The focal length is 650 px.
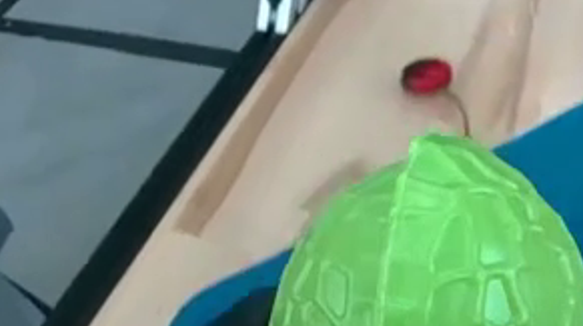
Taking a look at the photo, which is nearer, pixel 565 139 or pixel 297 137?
pixel 565 139

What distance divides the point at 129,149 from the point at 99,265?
4.354 feet

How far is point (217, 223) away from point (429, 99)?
11.0cm

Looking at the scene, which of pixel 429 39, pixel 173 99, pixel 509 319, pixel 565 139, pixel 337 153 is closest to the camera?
pixel 509 319

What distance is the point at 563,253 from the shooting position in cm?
7.9

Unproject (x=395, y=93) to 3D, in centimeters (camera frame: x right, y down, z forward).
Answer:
(4.9, -3.3, 30.5)

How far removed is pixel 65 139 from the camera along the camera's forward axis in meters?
1.657

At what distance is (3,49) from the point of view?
198.7cm

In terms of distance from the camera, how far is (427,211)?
0.250ft

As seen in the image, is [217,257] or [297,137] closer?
[217,257]

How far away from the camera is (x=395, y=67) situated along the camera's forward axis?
31.6 cm

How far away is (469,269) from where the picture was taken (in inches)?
2.85

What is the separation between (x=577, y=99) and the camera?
10.79 inches

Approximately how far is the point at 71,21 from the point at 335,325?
2.064 meters

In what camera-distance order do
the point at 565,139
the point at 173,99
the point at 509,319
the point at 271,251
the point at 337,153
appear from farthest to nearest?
the point at 173,99 > the point at 337,153 > the point at 271,251 > the point at 565,139 > the point at 509,319

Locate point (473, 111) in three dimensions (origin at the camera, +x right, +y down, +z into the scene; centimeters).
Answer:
(8.1, -2.3, 28.5)

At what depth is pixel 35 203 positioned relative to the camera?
5.062ft

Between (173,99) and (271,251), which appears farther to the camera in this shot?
(173,99)

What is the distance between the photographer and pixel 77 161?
5.242 ft

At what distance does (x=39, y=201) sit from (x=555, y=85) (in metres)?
1.434

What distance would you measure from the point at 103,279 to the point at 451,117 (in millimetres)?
164

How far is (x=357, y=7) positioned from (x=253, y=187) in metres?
0.125

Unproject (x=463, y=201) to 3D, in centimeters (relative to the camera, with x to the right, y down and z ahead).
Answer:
(2.1, 0.5, 7.7)
